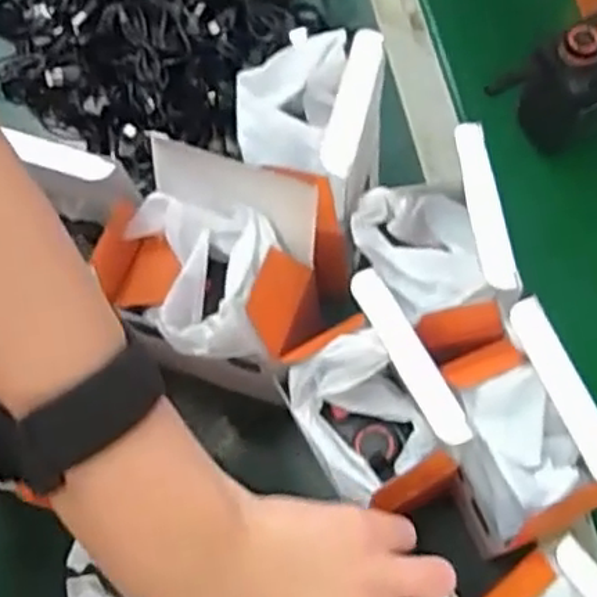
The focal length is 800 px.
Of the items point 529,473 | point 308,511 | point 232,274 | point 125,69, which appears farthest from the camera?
point 125,69

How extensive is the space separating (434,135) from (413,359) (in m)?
0.293

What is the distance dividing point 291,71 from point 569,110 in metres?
0.220

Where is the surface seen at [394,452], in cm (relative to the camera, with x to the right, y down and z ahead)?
(5.2, 8.2, 43.0)

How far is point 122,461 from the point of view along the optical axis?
0.264 m

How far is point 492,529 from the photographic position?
42.2 centimetres

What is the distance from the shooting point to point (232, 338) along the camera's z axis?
428mm

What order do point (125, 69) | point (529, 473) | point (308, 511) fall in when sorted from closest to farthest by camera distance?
point (308, 511), point (529, 473), point (125, 69)

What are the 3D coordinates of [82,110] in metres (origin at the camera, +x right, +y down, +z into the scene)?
(-0.162, -0.143, 0.622)

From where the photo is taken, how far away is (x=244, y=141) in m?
0.451

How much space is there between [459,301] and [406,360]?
0.174 ft

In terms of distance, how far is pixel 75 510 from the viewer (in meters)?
0.266

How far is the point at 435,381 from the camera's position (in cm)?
36.7

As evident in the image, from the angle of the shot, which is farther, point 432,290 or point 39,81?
point 39,81

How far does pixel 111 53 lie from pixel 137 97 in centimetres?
3.9

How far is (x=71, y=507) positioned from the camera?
26.6 cm

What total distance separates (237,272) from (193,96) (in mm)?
210

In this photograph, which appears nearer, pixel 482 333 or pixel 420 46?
pixel 482 333

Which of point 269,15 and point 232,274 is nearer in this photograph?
point 232,274

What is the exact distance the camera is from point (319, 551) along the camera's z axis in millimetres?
298

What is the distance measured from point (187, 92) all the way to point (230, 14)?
0.074m

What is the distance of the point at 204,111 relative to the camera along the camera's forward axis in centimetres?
59.2

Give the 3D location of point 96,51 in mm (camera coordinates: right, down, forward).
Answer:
(-148, -183, 604)
